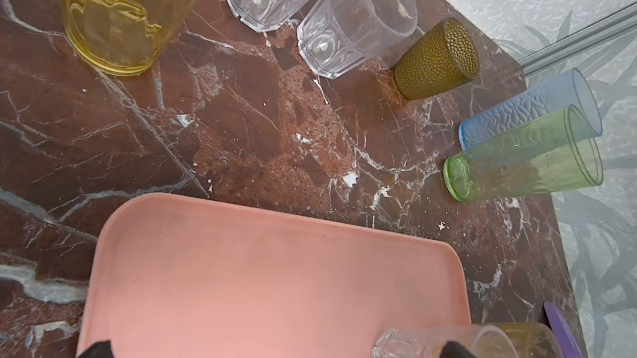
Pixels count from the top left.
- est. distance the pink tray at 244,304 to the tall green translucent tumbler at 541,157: 34.0 centimetres
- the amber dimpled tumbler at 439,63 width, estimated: 6.4 centimetres
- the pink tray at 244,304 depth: 23.3 centimetres
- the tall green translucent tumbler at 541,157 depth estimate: 34.3 centimetres
